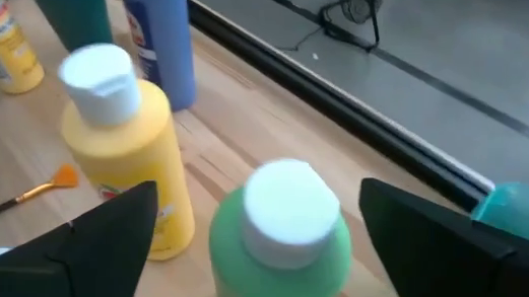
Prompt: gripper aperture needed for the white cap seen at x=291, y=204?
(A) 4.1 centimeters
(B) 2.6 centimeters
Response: B

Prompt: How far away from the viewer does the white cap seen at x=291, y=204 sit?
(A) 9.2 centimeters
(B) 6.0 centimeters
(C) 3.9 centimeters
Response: A

